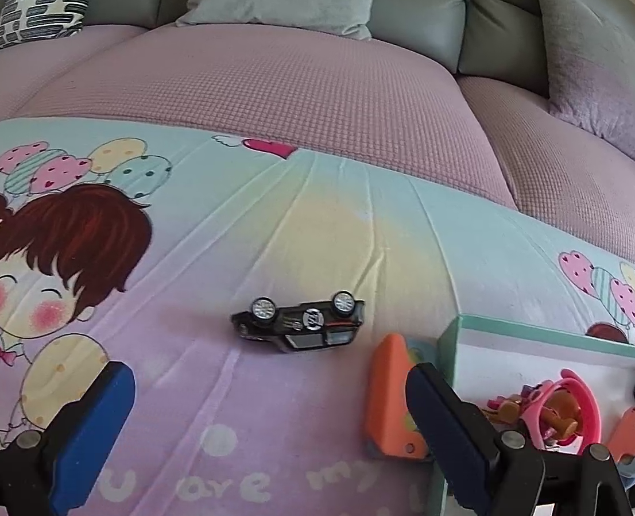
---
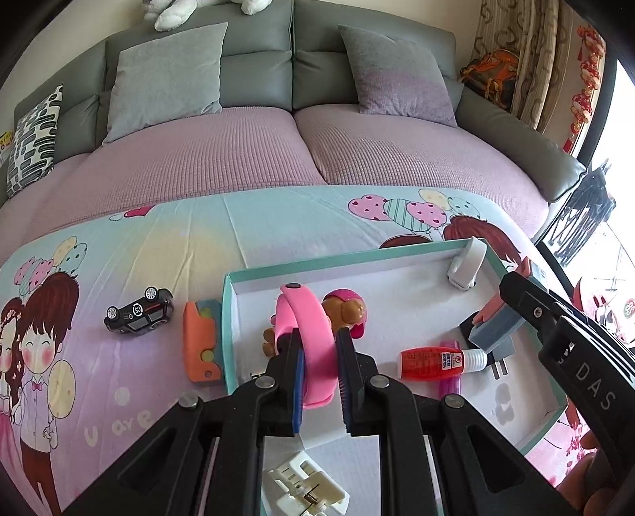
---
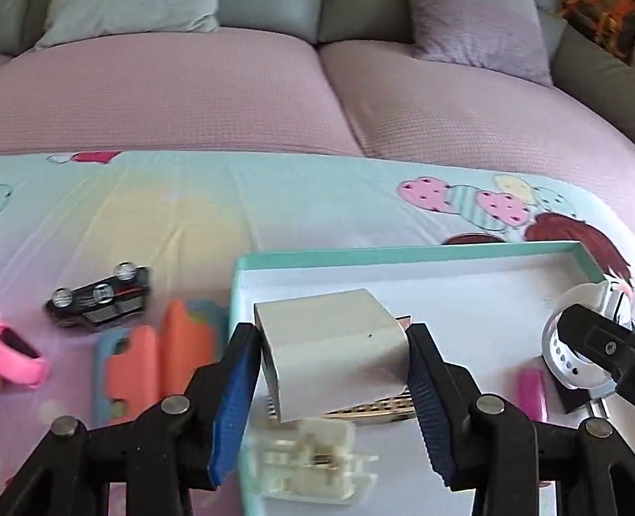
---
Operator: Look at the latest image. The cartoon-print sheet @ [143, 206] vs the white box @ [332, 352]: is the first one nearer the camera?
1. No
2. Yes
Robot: 1. No
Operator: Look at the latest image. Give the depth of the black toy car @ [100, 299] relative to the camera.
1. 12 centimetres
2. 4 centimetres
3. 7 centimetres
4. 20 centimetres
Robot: 4. 20 centimetres
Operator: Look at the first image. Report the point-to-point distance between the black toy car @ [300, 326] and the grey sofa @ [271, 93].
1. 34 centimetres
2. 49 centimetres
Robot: 1. 34 centimetres
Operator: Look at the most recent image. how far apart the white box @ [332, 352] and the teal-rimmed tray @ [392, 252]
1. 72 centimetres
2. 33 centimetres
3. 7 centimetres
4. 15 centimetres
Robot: 4. 15 centimetres
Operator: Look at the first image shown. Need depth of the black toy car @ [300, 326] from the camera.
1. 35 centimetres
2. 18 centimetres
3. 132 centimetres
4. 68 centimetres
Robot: 2. 18 centimetres
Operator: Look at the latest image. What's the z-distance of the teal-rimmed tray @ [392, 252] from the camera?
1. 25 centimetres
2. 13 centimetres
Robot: 1. 25 centimetres
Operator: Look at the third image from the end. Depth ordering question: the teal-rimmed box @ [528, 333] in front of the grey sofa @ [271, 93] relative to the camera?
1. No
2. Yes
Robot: 2. Yes
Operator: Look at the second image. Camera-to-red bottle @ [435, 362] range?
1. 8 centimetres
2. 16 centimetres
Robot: 2. 16 centimetres
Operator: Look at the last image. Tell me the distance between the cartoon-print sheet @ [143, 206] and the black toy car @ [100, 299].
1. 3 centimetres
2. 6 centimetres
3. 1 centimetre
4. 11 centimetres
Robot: 4. 11 centimetres
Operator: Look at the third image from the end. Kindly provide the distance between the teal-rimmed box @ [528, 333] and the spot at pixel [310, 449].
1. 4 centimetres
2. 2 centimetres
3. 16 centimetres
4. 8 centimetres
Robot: 3. 16 centimetres
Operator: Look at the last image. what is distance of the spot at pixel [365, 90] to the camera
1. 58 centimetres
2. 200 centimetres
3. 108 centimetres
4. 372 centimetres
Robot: 1. 58 centimetres
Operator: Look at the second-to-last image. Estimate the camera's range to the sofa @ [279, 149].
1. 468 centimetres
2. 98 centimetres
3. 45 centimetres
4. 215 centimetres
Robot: 3. 45 centimetres
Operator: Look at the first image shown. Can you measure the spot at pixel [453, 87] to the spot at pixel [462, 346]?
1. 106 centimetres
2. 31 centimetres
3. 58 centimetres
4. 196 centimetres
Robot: 3. 58 centimetres
